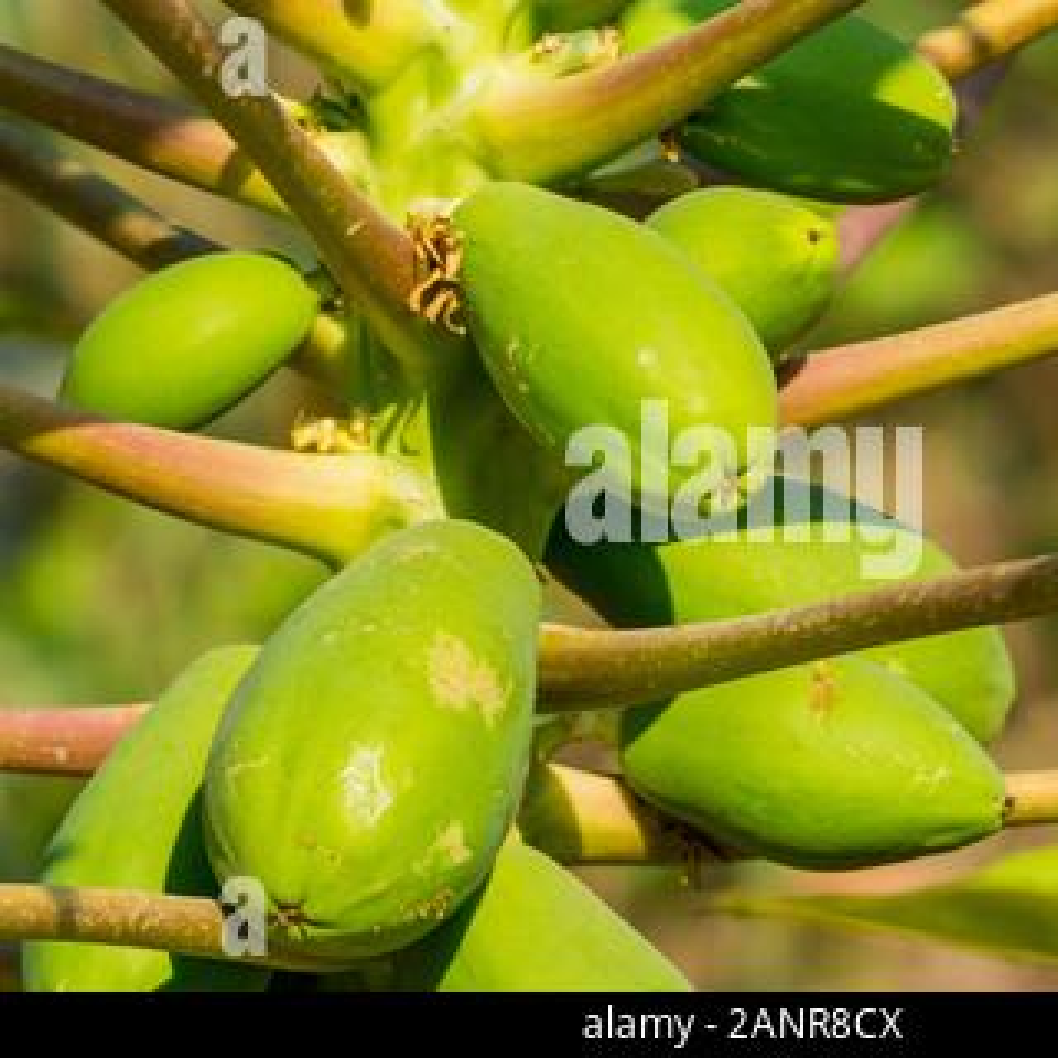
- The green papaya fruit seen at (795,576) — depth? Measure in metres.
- 1.63m
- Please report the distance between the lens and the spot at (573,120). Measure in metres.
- 1.61m
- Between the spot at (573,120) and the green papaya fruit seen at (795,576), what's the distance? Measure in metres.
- 0.18m
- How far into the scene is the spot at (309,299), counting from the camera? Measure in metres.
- 1.63m
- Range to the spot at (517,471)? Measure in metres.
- 1.63m
